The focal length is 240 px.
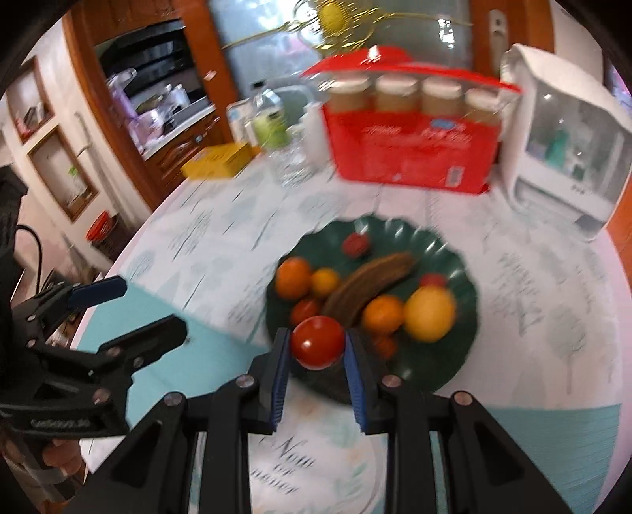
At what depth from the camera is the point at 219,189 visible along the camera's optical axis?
1.628 ft

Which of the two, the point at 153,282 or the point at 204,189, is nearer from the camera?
the point at 153,282

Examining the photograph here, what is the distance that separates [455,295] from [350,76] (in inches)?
12.77

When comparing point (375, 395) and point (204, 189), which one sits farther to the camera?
point (204, 189)

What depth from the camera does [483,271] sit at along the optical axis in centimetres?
26.5

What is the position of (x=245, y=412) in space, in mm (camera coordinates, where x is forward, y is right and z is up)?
(67, -23, -46)

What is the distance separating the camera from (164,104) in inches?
41.55

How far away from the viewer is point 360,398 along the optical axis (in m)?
0.075

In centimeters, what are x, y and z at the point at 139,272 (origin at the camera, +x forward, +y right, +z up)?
(38.9, -35.7, -0.1)

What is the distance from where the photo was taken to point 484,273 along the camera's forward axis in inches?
10.36

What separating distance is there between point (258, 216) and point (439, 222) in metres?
0.298

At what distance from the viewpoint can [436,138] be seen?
0.283 m

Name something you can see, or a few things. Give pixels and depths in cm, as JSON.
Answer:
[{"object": "red tomato", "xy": [318, 342], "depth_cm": 10.5}, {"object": "dark green scalloped plate", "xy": [451, 256], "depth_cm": 26.2}, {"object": "brown banana", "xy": [371, 281], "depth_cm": 24.6}, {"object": "large yellow fruit", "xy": [429, 314], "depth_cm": 20.2}]

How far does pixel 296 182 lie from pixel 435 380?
404 mm

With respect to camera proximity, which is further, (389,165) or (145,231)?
(145,231)

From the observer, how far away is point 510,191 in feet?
0.980

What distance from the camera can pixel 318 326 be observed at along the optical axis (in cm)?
10.9

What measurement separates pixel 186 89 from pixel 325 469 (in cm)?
234.1
